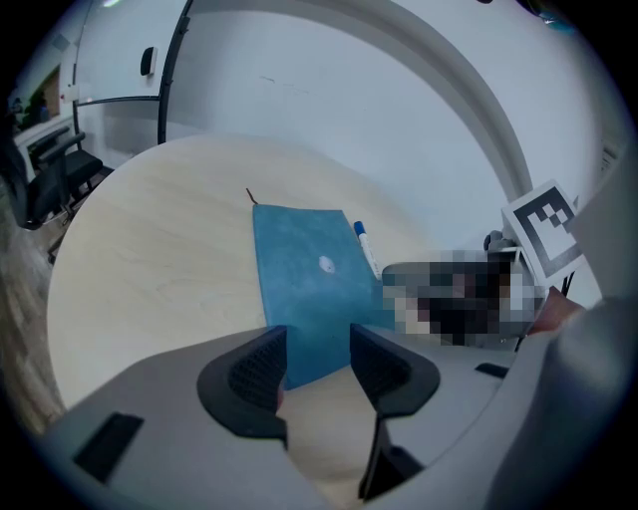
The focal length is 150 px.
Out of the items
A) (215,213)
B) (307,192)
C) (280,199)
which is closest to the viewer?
(215,213)

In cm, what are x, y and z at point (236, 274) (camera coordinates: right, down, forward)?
(-8.2, 2.1, 13.9)

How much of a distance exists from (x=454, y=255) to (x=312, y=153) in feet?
4.59

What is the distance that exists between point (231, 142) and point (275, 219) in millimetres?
389

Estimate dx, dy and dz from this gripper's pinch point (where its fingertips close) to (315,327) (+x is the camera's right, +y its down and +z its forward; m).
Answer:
(-0.012, 0.017, 0.024)

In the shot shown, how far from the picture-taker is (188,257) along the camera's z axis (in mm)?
124

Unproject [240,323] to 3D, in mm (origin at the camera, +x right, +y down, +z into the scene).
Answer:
(-67, 59, 113)

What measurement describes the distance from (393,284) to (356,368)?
0.297 feet

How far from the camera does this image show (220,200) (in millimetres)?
193

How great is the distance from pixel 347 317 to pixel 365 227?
23.1 cm

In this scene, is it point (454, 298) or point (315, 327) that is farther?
point (315, 327)

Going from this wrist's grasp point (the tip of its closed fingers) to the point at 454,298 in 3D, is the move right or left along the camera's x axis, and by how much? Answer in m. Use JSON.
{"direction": "right", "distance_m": 0.099}

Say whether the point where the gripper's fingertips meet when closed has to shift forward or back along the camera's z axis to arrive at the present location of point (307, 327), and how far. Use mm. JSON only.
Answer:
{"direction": "forward", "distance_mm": 21}

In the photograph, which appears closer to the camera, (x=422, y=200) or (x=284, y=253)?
(x=284, y=253)

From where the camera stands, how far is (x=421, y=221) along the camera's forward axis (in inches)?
35.79

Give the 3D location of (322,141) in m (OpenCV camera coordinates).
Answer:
(0.016, -0.567, 0.664)

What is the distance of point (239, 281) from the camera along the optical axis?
0.444ft

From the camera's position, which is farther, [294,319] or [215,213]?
[215,213]

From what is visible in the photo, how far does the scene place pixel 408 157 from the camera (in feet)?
2.16

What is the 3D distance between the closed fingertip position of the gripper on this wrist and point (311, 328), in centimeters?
3.2

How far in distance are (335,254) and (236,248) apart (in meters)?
0.13

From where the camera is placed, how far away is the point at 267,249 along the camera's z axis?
169mm

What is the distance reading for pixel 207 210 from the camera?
0.561 feet

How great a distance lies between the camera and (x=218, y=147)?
309mm

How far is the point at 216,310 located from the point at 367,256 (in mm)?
217

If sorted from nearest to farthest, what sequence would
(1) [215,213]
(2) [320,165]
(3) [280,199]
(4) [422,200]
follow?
(1) [215,213], (3) [280,199], (2) [320,165], (4) [422,200]

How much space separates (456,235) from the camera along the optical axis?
94.5cm
